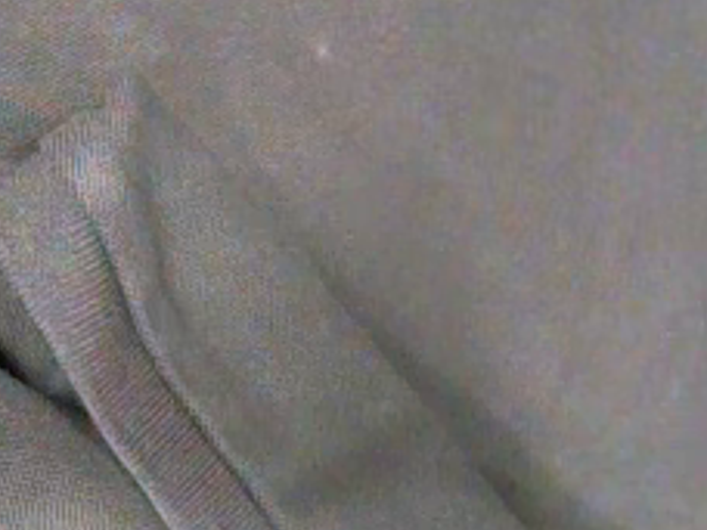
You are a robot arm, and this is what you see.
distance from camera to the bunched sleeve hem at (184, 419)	179 mm
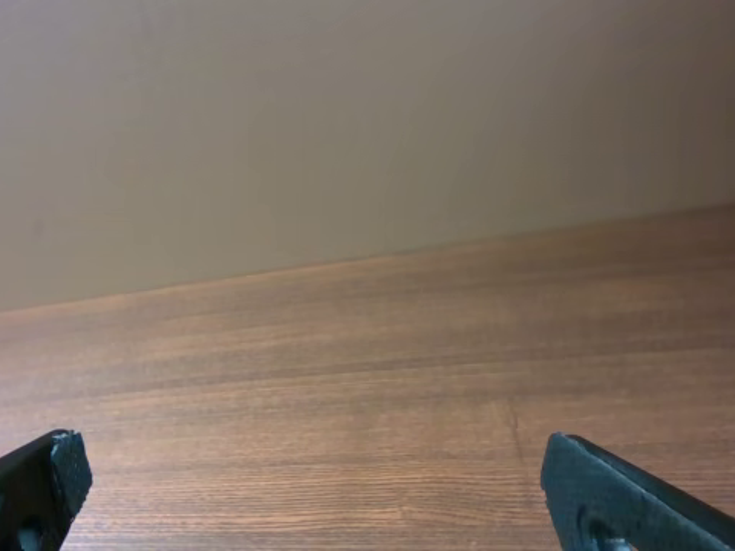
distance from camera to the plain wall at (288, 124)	546 mm
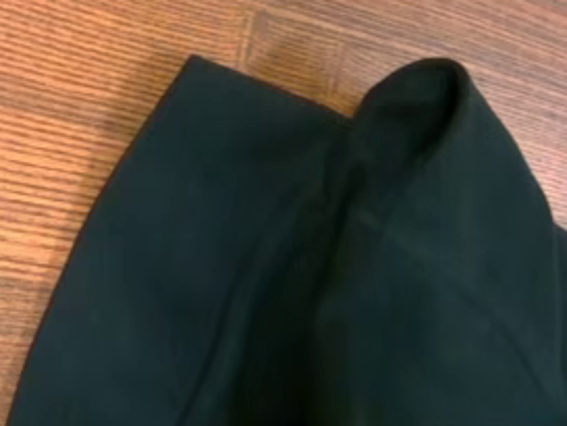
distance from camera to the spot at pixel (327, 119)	242 mm
